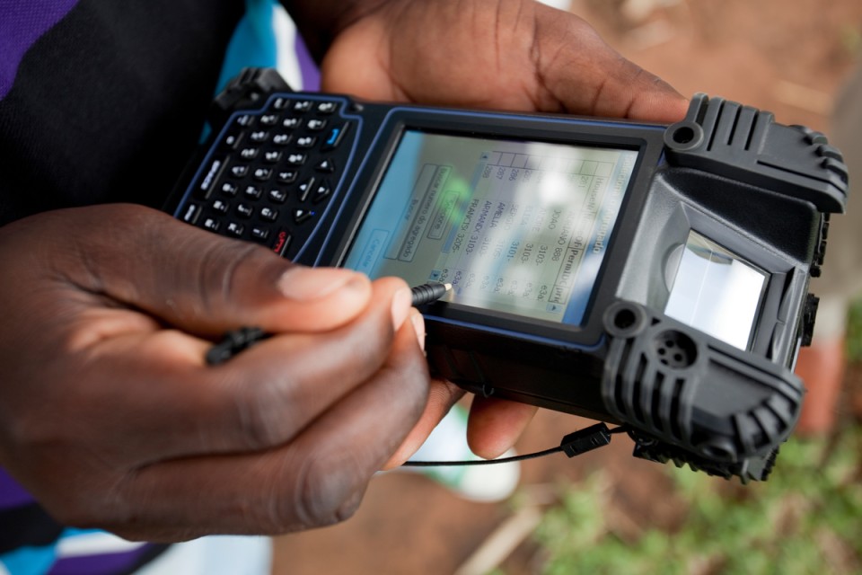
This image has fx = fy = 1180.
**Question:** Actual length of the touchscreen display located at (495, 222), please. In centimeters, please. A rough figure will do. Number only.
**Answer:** 8

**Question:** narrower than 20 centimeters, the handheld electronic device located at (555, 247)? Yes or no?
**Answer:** Yes.

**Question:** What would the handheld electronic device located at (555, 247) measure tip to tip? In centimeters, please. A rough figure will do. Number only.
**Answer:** 18

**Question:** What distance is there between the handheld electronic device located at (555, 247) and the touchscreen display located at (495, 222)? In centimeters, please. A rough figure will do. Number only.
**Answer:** 2

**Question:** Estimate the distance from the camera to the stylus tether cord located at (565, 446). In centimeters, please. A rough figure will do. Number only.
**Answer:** 35

